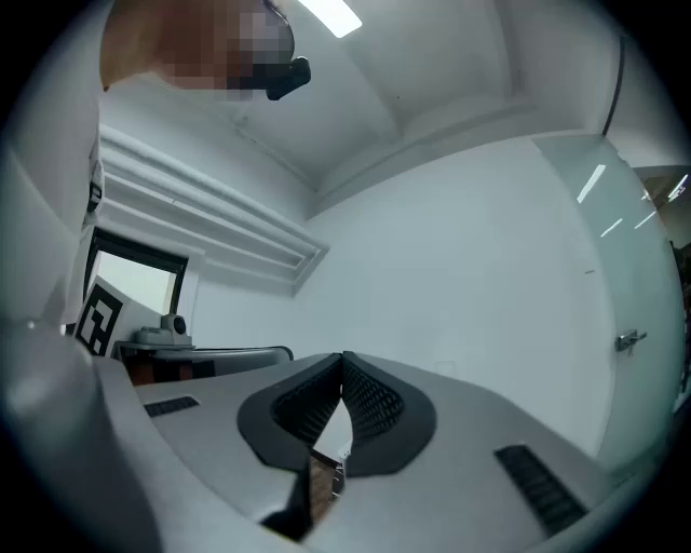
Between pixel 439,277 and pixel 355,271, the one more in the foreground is pixel 439,277.
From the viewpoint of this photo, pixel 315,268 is 160 centimetres away.
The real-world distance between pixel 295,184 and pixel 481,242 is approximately 220 centimetres.
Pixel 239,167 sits 135 centimetres from the camera.
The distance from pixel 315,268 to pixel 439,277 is 111 centimetres.
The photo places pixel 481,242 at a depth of 83 centimetres.
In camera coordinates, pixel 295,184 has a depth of 201 centimetres.
